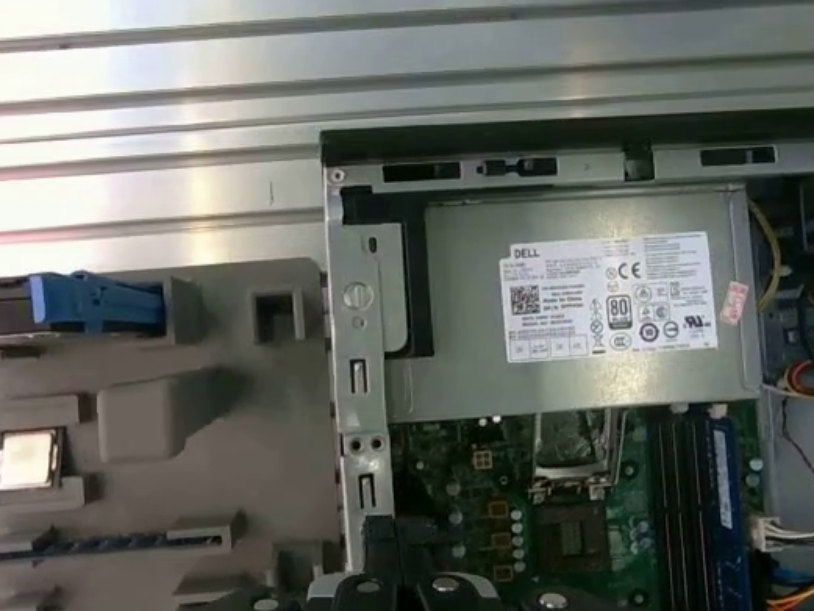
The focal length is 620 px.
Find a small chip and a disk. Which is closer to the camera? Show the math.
Small chip: pixel (25, 461), depth ≈ 35.5 cm
Disk: pixel (96, 305), depth ≈ 24.6 cm
Compare the depths: 24.6 < 35.5
Answer: disk
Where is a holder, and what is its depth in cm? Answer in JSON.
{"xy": [174, 443], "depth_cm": 23.2}
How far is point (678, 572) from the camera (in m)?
0.35
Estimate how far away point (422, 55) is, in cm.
38.9
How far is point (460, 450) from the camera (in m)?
0.36
